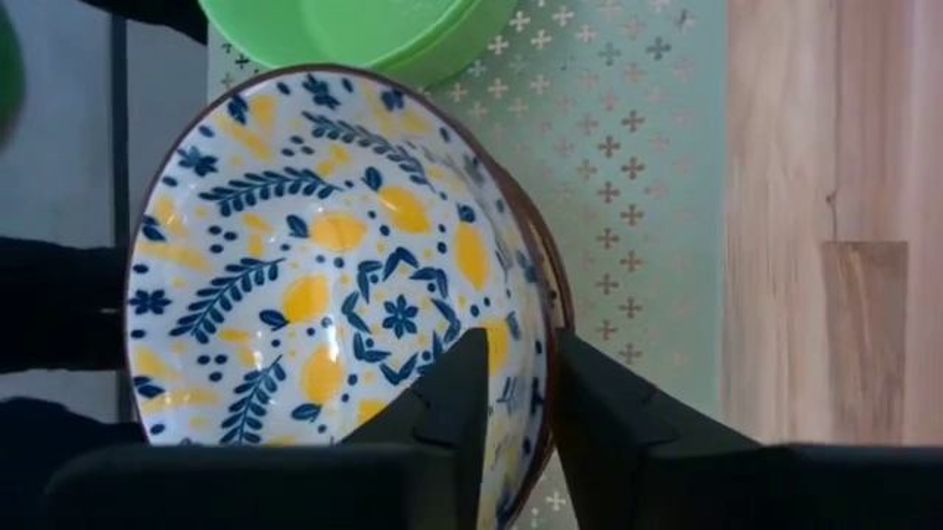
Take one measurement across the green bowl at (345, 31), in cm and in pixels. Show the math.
True size ≈ 8.2 cm
Edges: (235, 44), (486, 44)
Size in the image = 486 − 235 = 251 px
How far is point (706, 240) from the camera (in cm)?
27.9
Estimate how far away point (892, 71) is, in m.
0.25
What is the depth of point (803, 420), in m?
0.26
